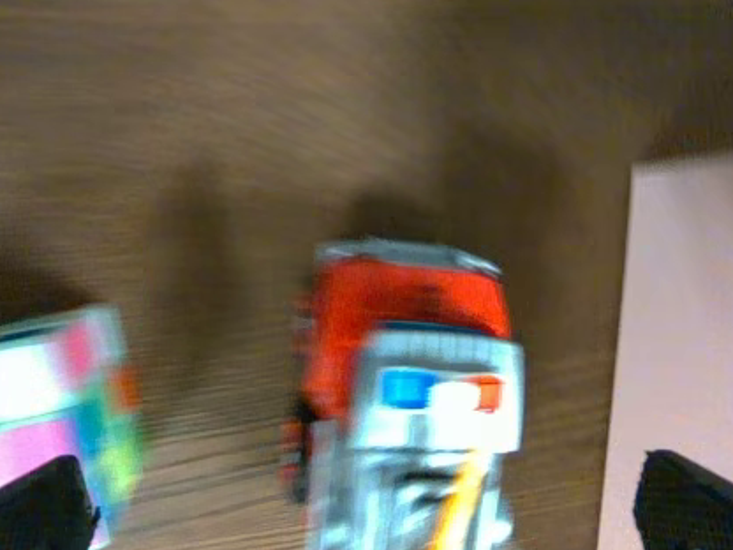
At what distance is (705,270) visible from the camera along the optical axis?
175 mm

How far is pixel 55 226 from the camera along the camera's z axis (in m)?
0.18

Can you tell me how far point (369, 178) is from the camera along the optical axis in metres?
0.20

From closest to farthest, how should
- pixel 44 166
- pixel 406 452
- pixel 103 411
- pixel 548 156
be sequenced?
pixel 406 452, pixel 103 411, pixel 44 166, pixel 548 156

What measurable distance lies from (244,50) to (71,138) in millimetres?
62

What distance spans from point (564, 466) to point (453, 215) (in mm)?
107

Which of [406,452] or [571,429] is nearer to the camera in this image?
[406,452]

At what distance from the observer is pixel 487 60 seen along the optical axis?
202 millimetres

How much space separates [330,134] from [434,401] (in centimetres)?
10.3

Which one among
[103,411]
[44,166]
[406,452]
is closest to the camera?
[406,452]

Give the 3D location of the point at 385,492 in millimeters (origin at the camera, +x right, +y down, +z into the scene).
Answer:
(4, 51, 134)

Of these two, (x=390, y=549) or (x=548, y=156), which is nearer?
(x=390, y=549)

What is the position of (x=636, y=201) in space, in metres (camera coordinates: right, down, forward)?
(0.100, -0.027, 0.211)

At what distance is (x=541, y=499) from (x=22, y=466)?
0.584ft

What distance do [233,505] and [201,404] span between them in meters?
0.04

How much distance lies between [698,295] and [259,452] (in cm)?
15.4

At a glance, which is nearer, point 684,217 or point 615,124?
point 684,217

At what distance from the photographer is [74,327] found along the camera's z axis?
15.4 centimetres

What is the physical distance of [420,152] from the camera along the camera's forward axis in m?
0.20

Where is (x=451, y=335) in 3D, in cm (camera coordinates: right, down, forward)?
(2.1, 1.5, 14.0)

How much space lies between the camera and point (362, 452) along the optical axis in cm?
13.4

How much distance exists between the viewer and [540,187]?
8.23 inches

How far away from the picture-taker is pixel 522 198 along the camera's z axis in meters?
0.21
